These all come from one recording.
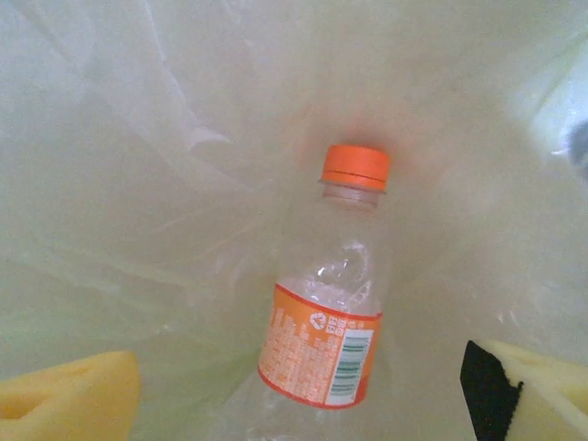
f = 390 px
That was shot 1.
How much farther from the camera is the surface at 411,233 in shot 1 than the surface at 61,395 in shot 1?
Approximately 10.9 centimeters

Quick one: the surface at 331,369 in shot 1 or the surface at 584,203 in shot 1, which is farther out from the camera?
The surface at 331,369 in shot 1

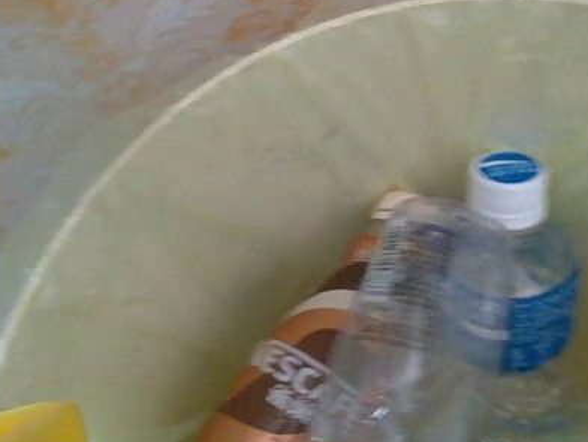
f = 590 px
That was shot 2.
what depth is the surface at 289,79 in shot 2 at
Approximately 18.5 centimeters

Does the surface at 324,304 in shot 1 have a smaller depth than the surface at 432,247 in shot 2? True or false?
True

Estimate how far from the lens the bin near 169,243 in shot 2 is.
Approximately 19.4 centimeters

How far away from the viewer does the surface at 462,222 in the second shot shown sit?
Approximately 23.1 centimeters

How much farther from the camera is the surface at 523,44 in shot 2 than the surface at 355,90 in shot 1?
3.7 centimeters

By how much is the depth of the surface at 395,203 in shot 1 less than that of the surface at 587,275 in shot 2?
7.7 centimeters

